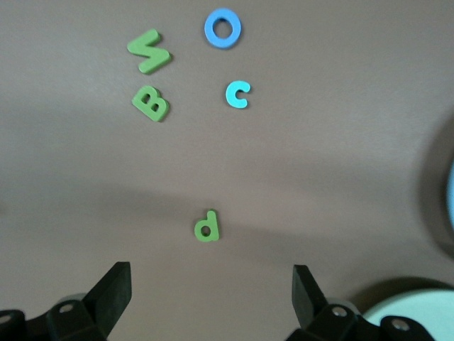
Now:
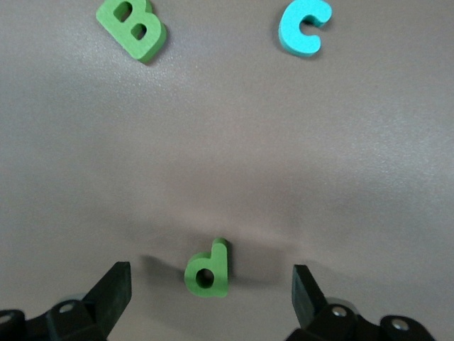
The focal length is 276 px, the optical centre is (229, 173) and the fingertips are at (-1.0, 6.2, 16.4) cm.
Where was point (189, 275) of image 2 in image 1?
[196, 230]
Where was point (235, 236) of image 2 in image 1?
[219, 206]
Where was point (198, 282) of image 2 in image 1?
[202, 233]
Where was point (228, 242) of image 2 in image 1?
[215, 210]
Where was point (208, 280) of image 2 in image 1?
[207, 232]
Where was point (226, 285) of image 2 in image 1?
[217, 233]
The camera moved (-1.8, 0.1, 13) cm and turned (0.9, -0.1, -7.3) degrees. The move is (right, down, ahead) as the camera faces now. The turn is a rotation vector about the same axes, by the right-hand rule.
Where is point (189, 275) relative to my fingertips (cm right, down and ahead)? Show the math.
Match in image 1: (196, 230)
Lens distortion: small
With the camera's turn undone = (196, 230) rotated by (-0.9, 0.1, 7.3) degrees = (189, 230)
Parallax in y = 230 - 275 = -45 px
Pixels from centre = 230 - 173 = 57 px
Depth = (focal length * move down - pixels from centre * move ahead) / parallax = (276 * 0.1 - 57 * 13) / (-45) = (27.6 - 741) / (-45) = -713.4 / (-45) = 15.9 cm
Right of the camera = (x - centre x) * depth / focal length = (189 - 229) * 15.9 / 276 = -2.3 cm
Down from the camera = (y - centre y) * depth / focal length = (275 - 173) * 15.9 / 276 = 5.9 cm
Offset = (right, down, depth) - fingertips = (-2.3, 5.9, 15.9) - (-1.0, 6.2, 16.4) = (-1.3, -0.3, -0.5) cm
Would closing now pinch that exact spot? yes
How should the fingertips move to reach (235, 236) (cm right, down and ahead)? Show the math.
Match in image 1: (219, 206)
Lens distortion: small
With the camera's turn undone = (219, 206) rotated by (-0.9, 0.1, 7.3) degrees = (215, 209)
Parallax in y = 209 - 236 = -27 px
Pixels from centre = 209 - 173 = 36 px
Depth = (focal length * move down - pixels from centre * move ahead) / parallax = (276 * 0.1 - 36 * 13) / (-27) = (27.6 - 468) / (-27) = -440.4 / (-27) = 16.3 cm
Right of the camera = (x - centre x) * depth / focal length = (235 - 229) * 16.3 / 276 = 0.4 cm
Down from the camera = (y - centre y) * depth / focal length = (236 - 173) * 16.3 / 276 = 3.7 cm
Offset = (right, down, depth) - fingertips = (0.4, 3.7, 16.3) - (-1.0, 6.2, 16.4) = (1.4, -2.5, -0.1) cm
Would closing now pinch that exact spot? no
